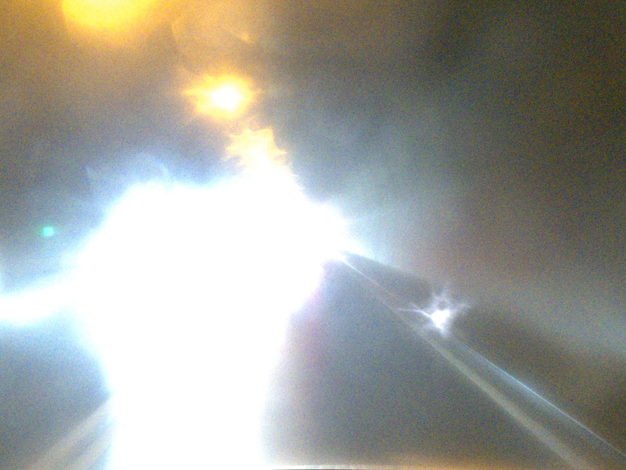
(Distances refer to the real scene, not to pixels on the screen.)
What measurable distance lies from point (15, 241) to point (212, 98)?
636 cm

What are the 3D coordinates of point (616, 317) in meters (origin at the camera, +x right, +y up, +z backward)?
(3.42, -0.88, -7.10)

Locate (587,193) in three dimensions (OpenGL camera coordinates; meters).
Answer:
(3.53, 0.51, -8.09)

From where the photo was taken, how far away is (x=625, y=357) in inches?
264

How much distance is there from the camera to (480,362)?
7433 millimetres

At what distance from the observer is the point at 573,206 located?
8563mm

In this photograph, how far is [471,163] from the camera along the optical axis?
13491 mm

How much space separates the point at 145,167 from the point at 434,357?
97.6ft

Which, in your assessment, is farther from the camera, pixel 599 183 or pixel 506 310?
pixel 506 310

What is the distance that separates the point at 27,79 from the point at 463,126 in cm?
952

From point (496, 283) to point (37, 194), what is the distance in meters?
17.0

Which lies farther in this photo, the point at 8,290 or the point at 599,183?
the point at 8,290

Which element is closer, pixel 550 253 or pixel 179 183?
pixel 550 253

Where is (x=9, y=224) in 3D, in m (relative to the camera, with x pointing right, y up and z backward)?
(-7.05, 0.23, -14.77)

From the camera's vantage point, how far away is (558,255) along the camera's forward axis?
29.0 ft

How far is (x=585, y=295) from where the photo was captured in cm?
781

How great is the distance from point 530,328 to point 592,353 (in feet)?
6.12

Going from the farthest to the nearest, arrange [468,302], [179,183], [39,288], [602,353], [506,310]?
1. [179,183]
2. [39,288]
3. [468,302]
4. [506,310]
5. [602,353]

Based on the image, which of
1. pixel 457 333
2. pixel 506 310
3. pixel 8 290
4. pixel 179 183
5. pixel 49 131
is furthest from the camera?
pixel 179 183

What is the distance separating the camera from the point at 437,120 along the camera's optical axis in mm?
15484

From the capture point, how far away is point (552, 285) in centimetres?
912

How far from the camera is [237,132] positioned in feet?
77.1

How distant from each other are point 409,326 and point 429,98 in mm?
6720
